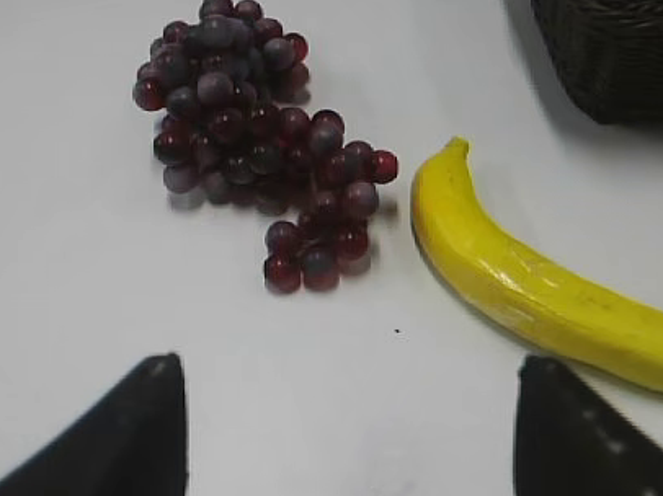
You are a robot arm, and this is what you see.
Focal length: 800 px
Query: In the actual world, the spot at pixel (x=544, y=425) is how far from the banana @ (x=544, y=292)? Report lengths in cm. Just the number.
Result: 27.4
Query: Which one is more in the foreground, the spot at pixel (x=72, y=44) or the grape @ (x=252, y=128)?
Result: grape @ (x=252, y=128)
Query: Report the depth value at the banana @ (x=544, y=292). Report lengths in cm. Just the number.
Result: 36.9
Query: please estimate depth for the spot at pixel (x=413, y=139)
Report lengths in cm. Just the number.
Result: 46.7
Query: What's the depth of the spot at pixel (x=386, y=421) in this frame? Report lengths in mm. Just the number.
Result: 366
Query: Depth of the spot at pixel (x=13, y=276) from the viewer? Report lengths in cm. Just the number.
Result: 40.8
